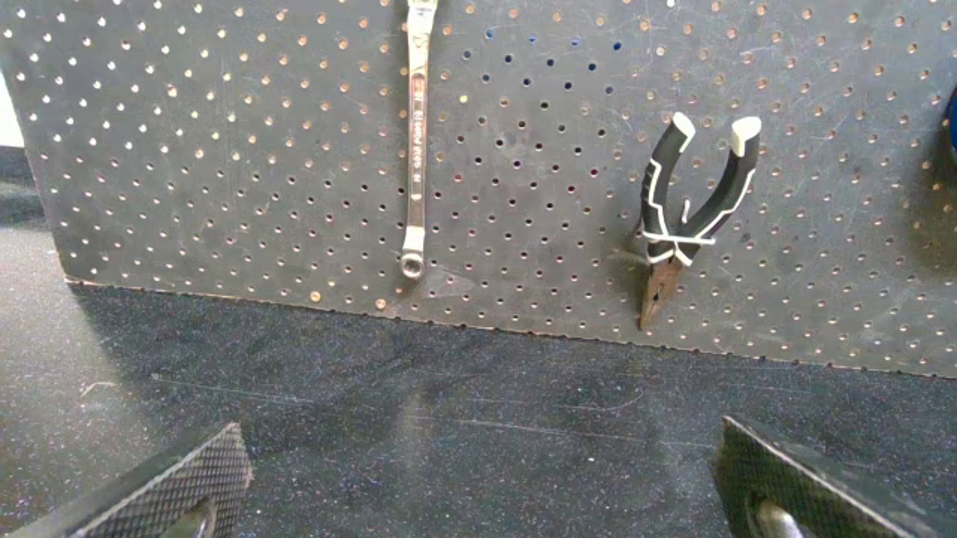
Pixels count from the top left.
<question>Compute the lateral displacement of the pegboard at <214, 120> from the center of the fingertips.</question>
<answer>7.5 inches left</answer>
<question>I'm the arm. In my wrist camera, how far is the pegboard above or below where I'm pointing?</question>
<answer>0.7 inches up</answer>
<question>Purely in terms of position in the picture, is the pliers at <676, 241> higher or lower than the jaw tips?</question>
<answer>higher</answer>
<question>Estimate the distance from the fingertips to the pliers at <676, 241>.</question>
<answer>about 9.8 inches</answer>
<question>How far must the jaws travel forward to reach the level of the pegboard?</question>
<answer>about 10.2 inches</answer>
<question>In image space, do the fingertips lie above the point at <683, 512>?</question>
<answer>yes</answer>
